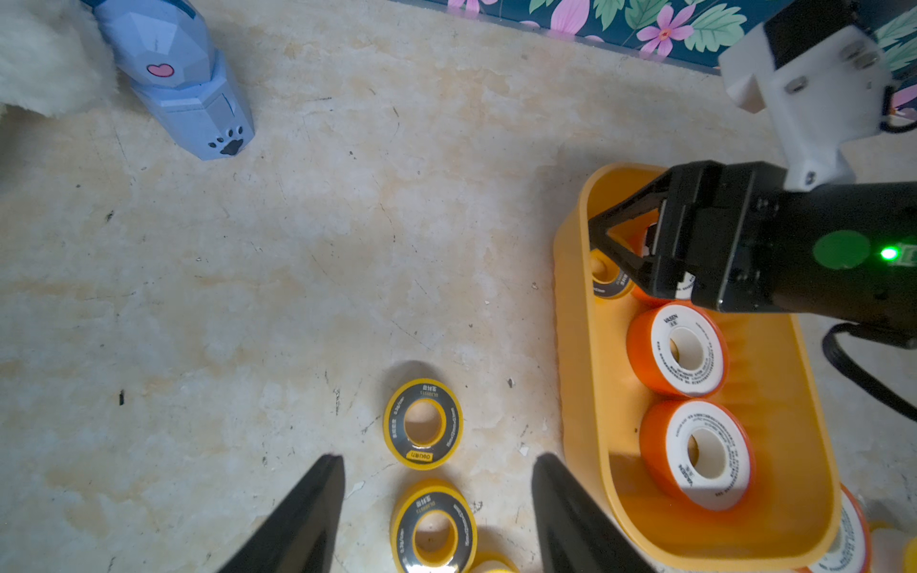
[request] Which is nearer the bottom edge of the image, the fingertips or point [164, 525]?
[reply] point [164, 525]
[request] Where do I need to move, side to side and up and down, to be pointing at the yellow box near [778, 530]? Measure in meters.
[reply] 0.205 meters to the right and 0.124 meters down
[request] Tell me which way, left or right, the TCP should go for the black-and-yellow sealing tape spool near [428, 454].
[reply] left
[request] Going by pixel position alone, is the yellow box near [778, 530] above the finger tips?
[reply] no
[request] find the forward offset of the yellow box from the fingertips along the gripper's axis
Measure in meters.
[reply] 0.049 meters
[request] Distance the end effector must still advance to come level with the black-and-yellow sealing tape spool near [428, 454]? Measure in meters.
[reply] 0.080 meters
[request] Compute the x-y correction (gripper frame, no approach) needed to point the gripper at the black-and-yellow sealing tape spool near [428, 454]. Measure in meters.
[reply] 0.011 meters to the left and 0.099 meters down
